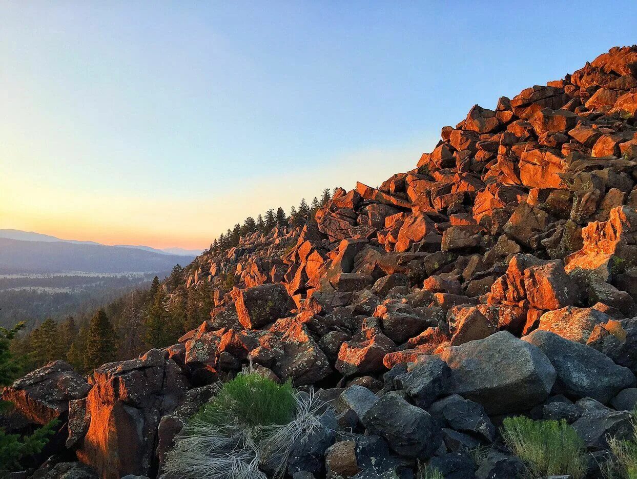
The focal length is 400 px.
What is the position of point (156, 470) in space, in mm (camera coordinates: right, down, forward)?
(-4494, 6393, 11000)

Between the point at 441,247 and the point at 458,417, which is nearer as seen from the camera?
the point at 458,417

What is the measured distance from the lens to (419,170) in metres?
47.9

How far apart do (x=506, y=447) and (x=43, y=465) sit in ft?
43.1

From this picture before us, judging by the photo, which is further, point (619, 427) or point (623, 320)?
point (623, 320)

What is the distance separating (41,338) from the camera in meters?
64.2

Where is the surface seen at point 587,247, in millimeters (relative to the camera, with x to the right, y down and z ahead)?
(12271, 362, 18078)

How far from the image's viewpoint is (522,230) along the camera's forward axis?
950 inches

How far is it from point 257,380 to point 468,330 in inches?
278

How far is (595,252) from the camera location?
56.2 feet

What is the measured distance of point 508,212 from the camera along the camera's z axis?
27500 millimetres

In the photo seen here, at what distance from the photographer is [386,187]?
157 ft

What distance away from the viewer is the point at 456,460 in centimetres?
668

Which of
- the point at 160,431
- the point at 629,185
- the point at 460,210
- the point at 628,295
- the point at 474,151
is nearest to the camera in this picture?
the point at 160,431

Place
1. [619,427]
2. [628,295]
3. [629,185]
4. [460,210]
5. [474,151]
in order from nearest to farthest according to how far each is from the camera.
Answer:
[619,427]
[628,295]
[629,185]
[460,210]
[474,151]

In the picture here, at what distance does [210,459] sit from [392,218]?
112 ft

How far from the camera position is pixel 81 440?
40.0ft

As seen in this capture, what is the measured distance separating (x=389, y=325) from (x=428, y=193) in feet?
94.8

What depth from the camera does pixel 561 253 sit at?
20.8m

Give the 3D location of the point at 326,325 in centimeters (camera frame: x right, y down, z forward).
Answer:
(32, 334, 1534)

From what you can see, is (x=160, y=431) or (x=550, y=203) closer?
(x=160, y=431)

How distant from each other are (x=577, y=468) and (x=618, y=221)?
587 inches

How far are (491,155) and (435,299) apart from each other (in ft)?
101
